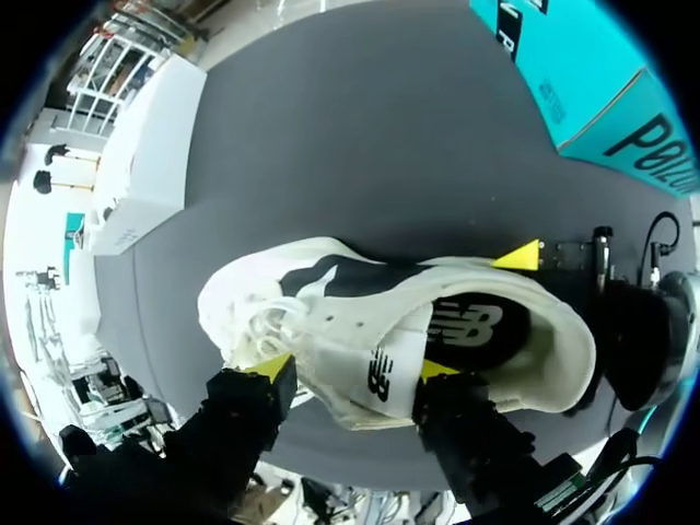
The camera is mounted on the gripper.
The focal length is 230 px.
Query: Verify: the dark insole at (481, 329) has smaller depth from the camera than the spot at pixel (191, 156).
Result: yes
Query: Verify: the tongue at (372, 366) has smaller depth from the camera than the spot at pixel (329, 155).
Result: yes
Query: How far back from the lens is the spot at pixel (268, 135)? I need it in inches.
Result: It's roughly 8.3 inches from the lens.
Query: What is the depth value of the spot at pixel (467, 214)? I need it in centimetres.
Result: Somewhere near 16.4 centimetres.
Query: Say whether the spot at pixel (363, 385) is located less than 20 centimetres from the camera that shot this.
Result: yes
